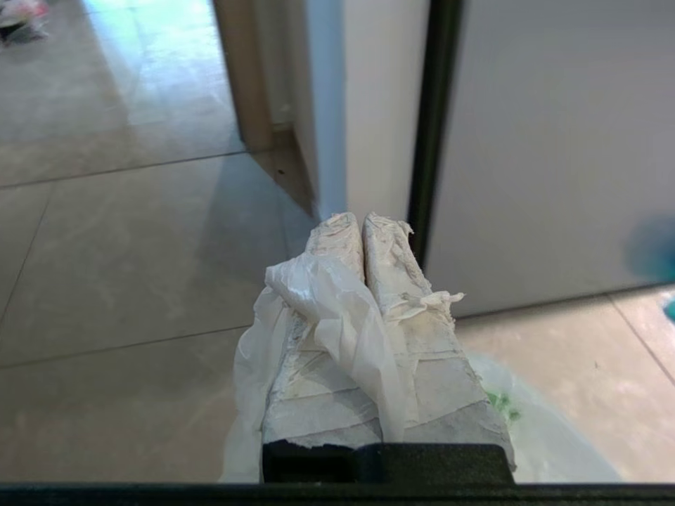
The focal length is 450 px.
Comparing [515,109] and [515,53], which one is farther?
[515,109]

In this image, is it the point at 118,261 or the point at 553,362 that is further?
the point at 118,261

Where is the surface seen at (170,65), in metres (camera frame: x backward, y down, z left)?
(-1.781, -0.752, 0.672)

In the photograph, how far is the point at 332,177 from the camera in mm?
779

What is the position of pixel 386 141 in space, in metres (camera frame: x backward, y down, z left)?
(-0.614, -0.150, -0.064)

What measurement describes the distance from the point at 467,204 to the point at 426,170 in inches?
3.35

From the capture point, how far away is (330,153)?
0.751 m

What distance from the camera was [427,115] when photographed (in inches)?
22.92

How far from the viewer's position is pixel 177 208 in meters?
1.155

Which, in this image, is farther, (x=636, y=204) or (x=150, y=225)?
(x=150, y=225)

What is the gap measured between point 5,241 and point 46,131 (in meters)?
0.544

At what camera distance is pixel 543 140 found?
0.608 metres

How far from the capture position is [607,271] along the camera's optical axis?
857 millimetres

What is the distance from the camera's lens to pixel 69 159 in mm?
1328

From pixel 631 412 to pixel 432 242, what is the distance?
44.7 cm

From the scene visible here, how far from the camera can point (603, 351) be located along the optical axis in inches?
33.21

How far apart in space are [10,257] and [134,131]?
567 millimetres
